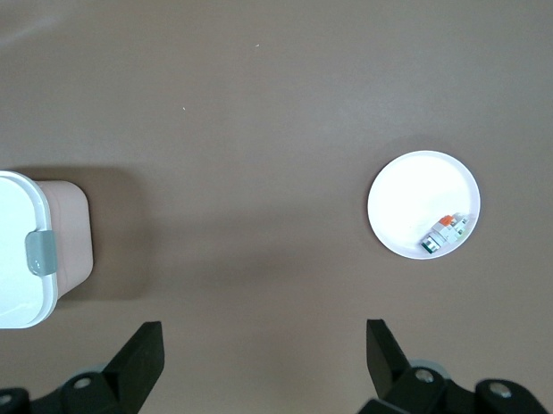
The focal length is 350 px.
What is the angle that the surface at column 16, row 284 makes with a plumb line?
89 degrees
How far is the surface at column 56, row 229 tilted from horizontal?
70 degrees
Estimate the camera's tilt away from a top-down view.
11 degrees
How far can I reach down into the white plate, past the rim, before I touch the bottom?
10 mm
